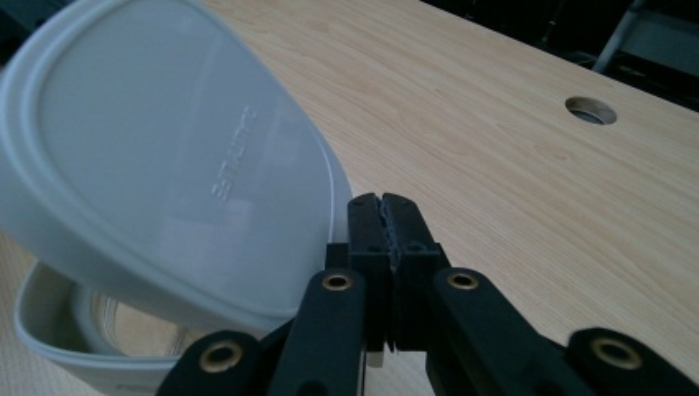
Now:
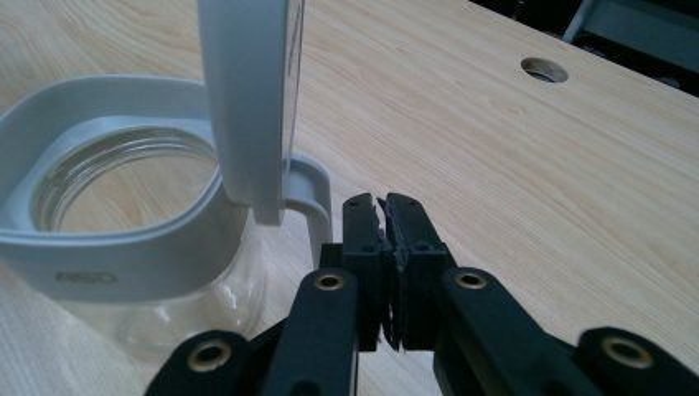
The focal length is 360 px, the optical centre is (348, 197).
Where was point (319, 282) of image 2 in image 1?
on the gripper
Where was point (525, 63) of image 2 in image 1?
[569, 102]
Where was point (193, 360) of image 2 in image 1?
on the gripper
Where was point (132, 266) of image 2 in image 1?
hidden
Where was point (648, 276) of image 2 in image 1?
out of view
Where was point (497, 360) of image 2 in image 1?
on the gripper
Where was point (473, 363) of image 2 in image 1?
on the gripper
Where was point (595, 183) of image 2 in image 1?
[657, 241]
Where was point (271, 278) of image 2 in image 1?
hidden
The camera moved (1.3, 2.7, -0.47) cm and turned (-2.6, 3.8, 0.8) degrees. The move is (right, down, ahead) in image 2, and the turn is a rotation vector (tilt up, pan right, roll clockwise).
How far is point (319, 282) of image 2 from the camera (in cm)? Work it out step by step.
Match in image 1: it moves with the camera, so can't triangulate
Estimated depth ~ 7.1 cm
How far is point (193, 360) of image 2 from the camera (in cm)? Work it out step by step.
Match in image 1: it moves with the camera, so can't triangulate
Estimated depth ~ 5.4 cm
